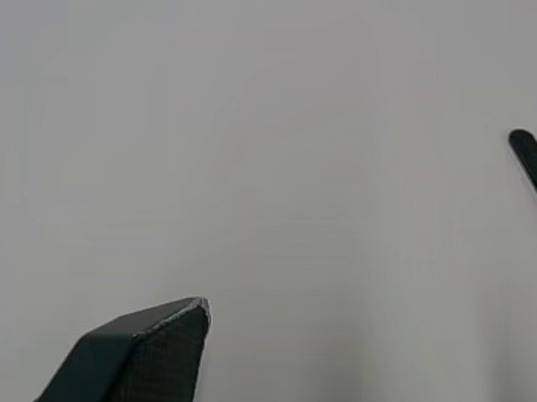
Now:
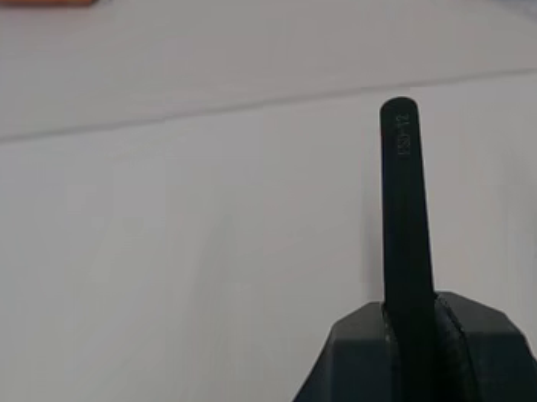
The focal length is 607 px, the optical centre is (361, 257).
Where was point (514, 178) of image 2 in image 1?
out of view
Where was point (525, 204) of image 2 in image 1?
out of view
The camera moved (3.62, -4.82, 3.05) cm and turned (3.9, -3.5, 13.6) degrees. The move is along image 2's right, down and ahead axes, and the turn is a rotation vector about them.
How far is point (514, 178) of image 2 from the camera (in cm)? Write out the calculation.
In image 1: out of view, so can't triangulate
Depth ≈ 19.5 cm
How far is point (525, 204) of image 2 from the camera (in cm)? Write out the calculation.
In image 1: out of view, so can't triangulate
Depth ≈ 18.7 cm
